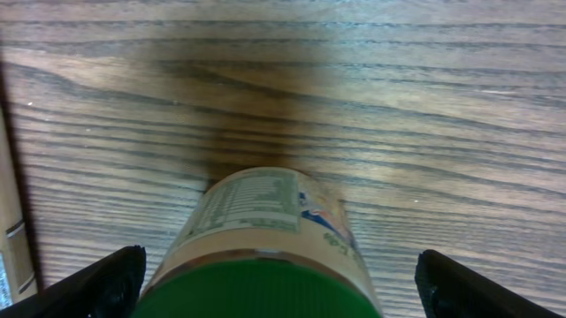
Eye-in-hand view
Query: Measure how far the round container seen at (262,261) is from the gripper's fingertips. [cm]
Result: About 3.4 cm.
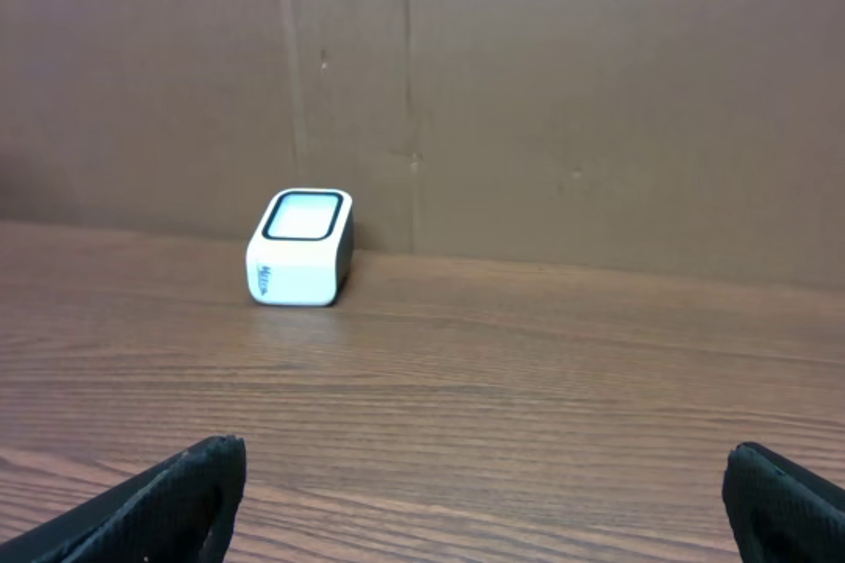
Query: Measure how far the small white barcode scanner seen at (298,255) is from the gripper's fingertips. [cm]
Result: About 44.1 cm.
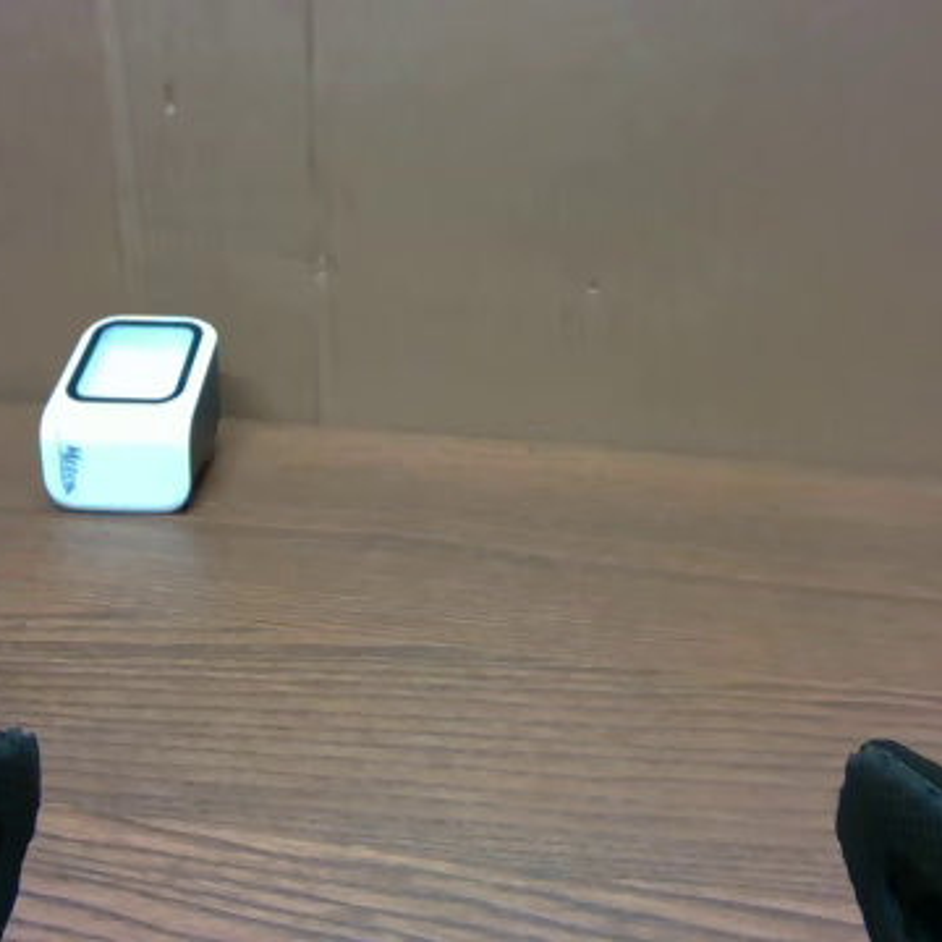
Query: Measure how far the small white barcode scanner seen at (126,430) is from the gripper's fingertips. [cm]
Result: About 44.0 cm.
